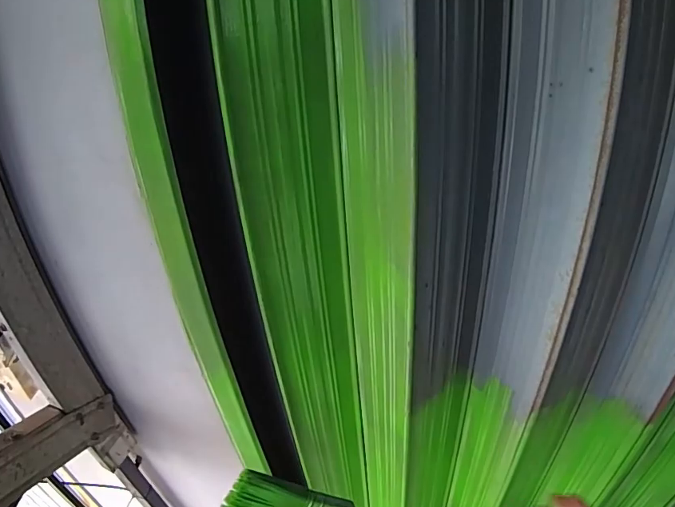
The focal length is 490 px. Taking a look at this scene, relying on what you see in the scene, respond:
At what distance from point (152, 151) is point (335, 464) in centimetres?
60.1

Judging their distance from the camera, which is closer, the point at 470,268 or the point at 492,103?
the point at 492,103

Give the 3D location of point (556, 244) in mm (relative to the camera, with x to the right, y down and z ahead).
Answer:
(203, -7, 427)

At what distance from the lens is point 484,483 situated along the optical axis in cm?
70.9

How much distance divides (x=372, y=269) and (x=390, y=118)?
0.589ft

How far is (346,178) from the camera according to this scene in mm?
496

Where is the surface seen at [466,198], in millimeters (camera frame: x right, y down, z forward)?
(121, -51, 451)

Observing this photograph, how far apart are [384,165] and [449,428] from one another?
44.0 cm

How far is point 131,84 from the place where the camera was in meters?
0.359

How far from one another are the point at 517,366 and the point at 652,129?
0.311 metres

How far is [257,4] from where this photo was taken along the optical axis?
1.208 ft

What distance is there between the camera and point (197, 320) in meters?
0.510

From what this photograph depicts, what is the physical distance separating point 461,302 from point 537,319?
8.7cm

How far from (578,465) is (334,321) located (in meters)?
0.461

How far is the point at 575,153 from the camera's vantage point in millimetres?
369

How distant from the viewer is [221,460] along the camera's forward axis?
2.401ft

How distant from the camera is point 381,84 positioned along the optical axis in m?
0.386

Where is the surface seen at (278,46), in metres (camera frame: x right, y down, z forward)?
(-0.052, -0.178, 0.397)

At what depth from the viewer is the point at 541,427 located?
57.7 centimetres
